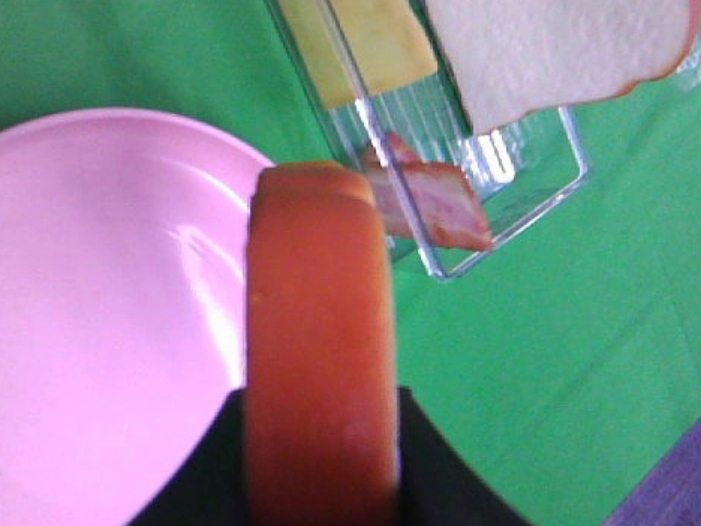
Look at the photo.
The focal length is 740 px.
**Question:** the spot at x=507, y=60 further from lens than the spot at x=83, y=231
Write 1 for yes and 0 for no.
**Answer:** 1

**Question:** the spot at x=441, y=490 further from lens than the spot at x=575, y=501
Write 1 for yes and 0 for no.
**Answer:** 0

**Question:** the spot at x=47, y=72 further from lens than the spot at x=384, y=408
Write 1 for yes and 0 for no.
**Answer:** 1

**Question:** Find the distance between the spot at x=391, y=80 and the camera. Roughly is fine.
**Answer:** 13 inches

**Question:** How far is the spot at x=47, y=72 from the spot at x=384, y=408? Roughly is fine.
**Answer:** 10 inches

